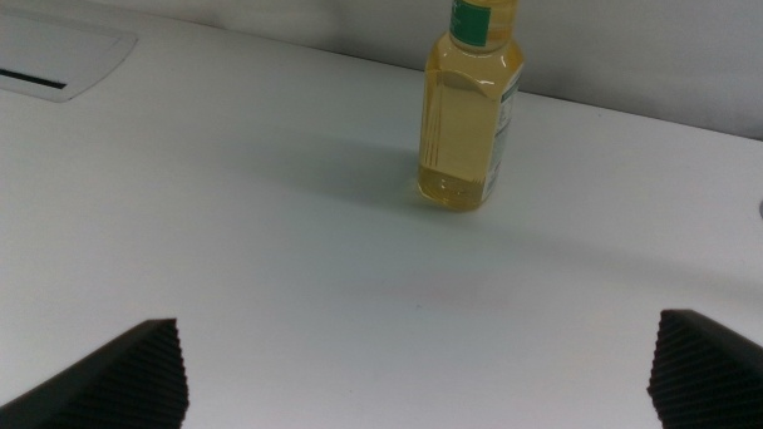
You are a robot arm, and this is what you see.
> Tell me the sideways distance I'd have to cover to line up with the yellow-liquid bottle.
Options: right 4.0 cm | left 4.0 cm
right 4.0 cm
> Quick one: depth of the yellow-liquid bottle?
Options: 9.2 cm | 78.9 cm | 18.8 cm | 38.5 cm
38.5 cm
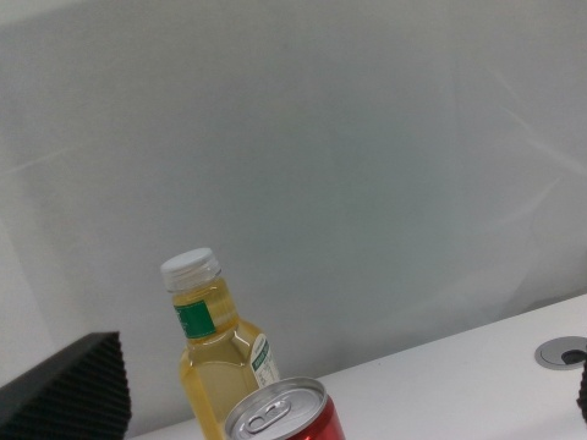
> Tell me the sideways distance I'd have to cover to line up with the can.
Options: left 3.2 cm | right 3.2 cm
left 3.2 cm
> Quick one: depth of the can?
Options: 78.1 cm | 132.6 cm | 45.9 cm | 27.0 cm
27.0 cm
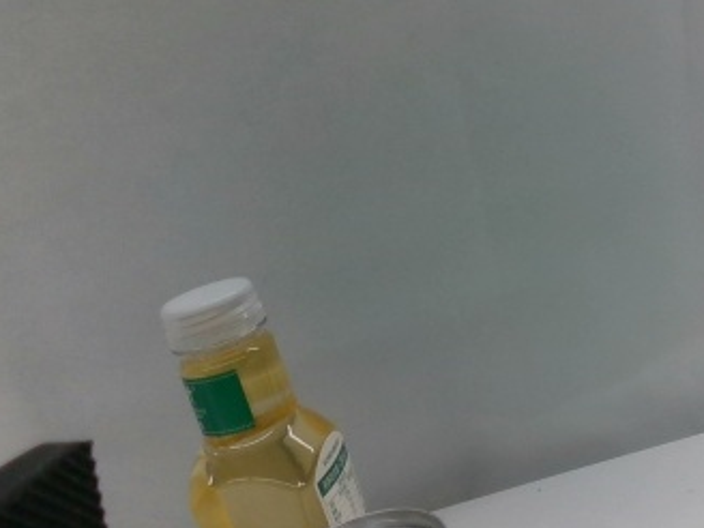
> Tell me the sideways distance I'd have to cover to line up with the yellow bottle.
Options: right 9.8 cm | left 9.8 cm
left 9.8 cm
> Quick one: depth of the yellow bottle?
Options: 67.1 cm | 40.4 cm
40.4 cm
